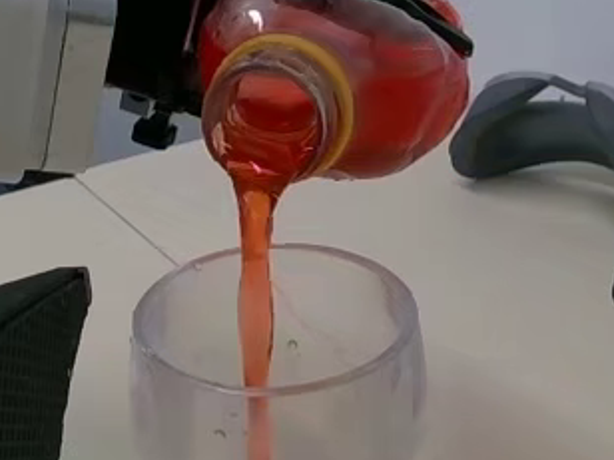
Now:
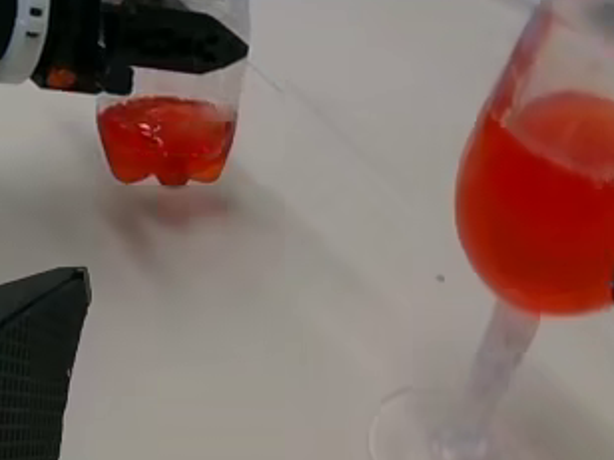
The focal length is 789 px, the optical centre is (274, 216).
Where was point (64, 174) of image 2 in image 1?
out of view
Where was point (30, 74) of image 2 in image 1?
moved
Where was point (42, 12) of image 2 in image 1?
moved
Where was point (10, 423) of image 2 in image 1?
on the gripper
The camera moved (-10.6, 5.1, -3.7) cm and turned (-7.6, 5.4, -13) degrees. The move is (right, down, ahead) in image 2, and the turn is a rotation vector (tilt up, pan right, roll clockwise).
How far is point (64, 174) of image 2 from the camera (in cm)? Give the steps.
Match in image 1: out of view, so can't triangulate
Depth by eye ~ 41.5 cm
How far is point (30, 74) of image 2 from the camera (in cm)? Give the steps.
Match in image 1: it moved, so can't triangulate
Depth by eye ~ 33.8 cm
